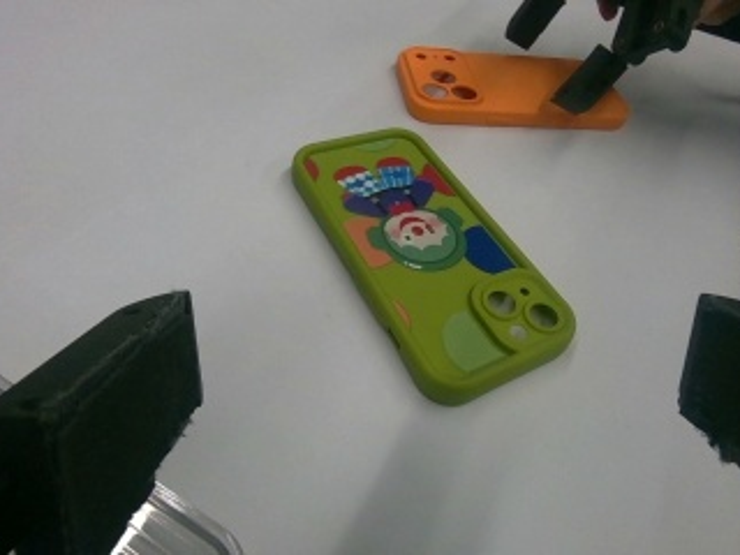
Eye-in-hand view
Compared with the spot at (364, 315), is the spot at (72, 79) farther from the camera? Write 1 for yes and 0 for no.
1
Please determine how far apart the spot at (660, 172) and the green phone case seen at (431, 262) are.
18.5 cm
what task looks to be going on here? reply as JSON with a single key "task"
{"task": "picking up phone cases"}
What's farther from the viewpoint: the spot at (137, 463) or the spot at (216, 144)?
The spot at (216, 144)
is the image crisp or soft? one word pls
Soft
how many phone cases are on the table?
two phone cases
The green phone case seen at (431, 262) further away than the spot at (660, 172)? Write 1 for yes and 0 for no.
0
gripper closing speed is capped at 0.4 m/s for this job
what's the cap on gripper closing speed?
0.4 m/s
